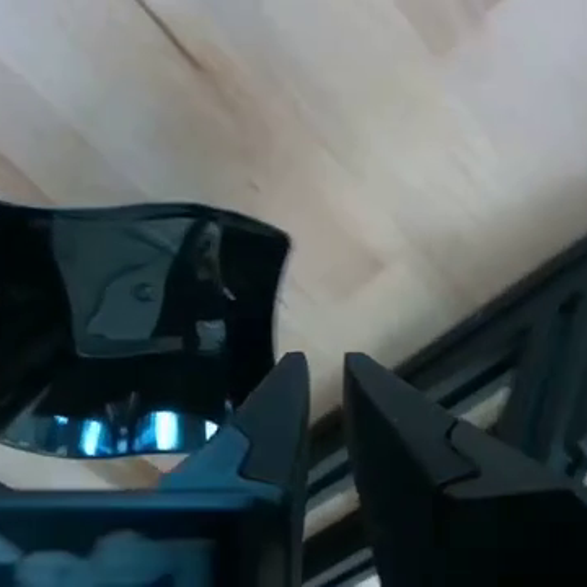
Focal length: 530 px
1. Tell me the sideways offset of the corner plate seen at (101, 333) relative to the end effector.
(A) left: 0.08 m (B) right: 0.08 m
A
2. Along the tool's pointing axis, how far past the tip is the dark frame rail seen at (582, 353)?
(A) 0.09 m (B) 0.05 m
B
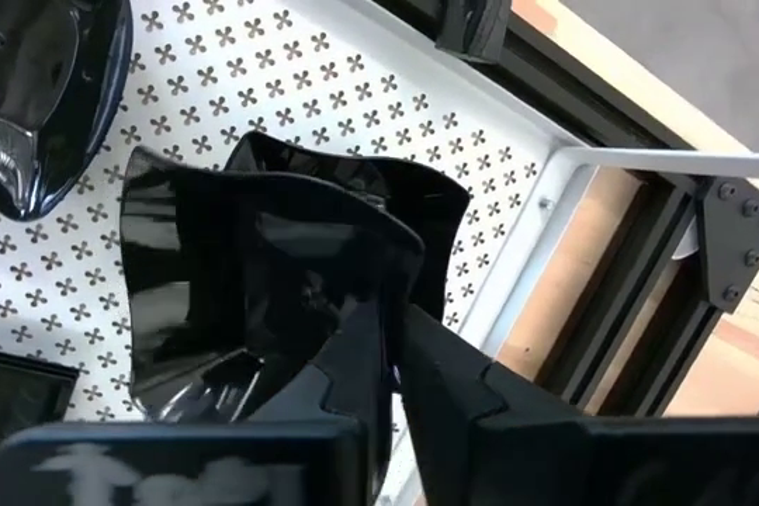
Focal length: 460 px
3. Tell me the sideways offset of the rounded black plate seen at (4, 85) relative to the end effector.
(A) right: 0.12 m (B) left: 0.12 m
B
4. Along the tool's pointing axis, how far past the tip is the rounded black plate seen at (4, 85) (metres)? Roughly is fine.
0.05 m
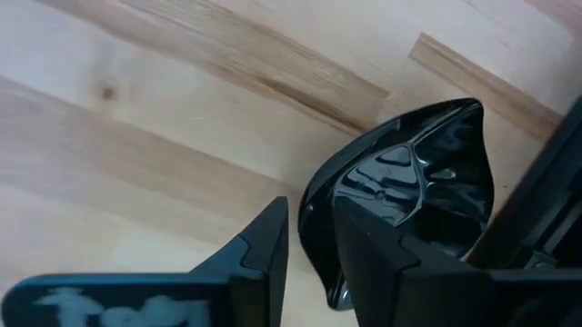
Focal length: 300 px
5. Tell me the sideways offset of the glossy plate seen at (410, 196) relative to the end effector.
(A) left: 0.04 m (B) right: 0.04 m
B
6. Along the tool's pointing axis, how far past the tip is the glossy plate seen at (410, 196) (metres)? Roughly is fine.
0.01 m
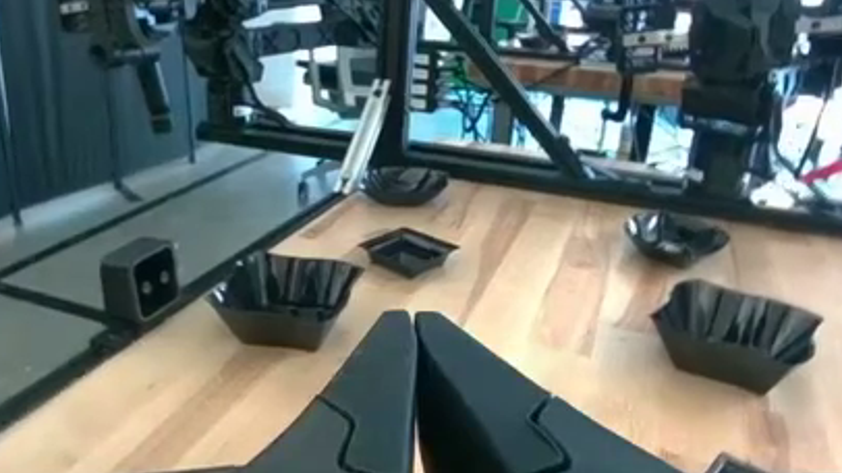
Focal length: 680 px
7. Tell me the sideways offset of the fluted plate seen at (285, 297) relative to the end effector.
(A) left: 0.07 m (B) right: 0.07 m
A
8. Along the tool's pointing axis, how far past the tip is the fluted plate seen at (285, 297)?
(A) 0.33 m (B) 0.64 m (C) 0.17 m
A
